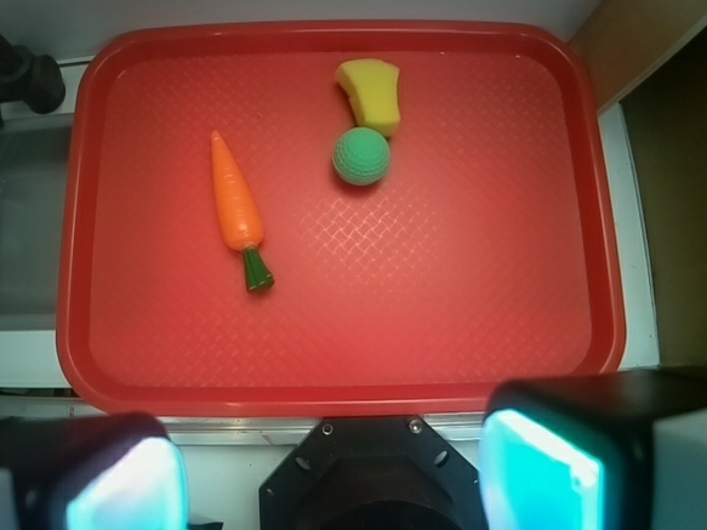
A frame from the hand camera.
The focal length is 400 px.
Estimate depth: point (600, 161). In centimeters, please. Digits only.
29.9
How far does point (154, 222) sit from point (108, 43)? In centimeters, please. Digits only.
16.6
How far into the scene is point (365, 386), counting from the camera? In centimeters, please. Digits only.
28.0
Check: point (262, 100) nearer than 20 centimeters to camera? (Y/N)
N.
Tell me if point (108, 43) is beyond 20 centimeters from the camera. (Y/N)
Y.
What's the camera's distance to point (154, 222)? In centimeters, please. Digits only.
29.0
